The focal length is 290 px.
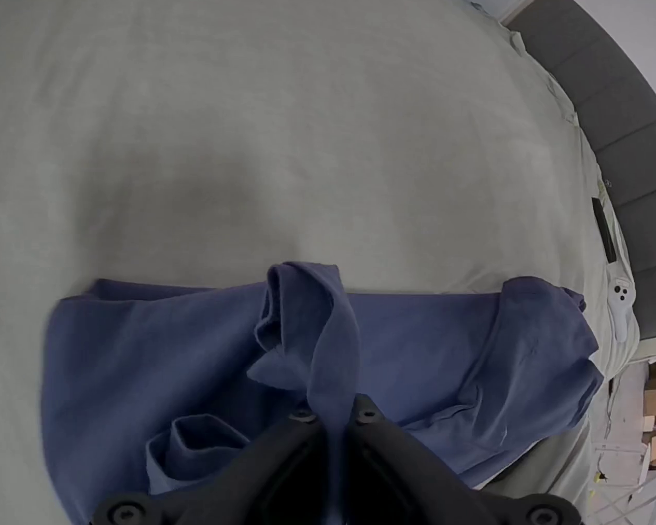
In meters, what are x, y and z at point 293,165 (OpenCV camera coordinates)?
(-0.024, -0.068, 0.198)

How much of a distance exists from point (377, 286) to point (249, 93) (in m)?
0.17

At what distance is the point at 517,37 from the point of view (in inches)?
23.94

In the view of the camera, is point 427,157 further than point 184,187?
Yes

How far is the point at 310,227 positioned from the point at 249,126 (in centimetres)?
8.7

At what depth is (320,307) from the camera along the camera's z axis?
0.12 meters

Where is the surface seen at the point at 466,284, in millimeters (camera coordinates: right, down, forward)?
(120, 18, 235)

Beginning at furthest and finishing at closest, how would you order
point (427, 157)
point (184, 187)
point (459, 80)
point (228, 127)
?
point (459, 80)
point (427, 157)
point (228, 127)
point (184, 187)

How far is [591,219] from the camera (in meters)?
0.43

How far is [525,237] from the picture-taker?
0.30 metres

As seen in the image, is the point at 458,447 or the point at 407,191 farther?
the point at 407,191

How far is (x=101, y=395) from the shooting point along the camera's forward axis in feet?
0.34

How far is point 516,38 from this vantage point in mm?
607

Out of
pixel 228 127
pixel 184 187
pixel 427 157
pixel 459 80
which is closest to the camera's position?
pixel 184 187

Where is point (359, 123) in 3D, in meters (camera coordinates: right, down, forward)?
(0.026, -0.119, 0.234)

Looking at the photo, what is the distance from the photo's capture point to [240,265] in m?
0.17

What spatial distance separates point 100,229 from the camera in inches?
5.31

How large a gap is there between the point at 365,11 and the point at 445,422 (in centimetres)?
47.7

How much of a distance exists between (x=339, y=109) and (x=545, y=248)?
307 mm

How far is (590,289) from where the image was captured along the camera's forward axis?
0.36m

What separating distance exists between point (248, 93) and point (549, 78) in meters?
0.89

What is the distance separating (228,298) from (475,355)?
17.9 centimetres

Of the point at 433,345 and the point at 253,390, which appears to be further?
the point at 433,345
